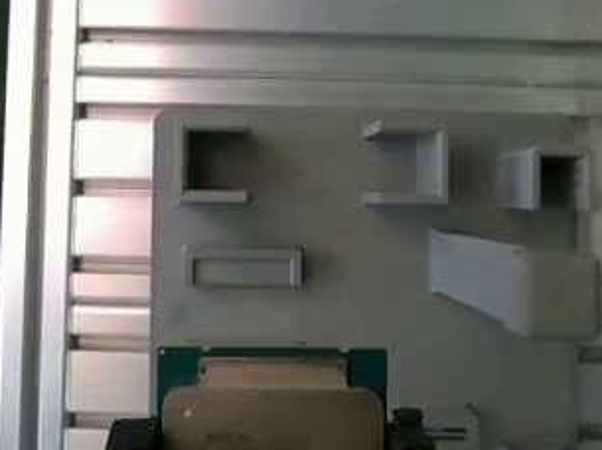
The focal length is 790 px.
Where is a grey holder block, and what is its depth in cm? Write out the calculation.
Pixel: (539, 293)
Edge pixels: (506, 327), (519, 247)
Size in the image = √((519 − 506)² + (327 − 247)²) = 81 px
Real size ≈ 2.9 cm
Depth = focal length × real size ÷ size in the image = 790 × 2.9 ÷ 81 = 28.3 cm
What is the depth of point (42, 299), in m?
0.41
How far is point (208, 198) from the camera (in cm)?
36.3
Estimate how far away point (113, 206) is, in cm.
41.0
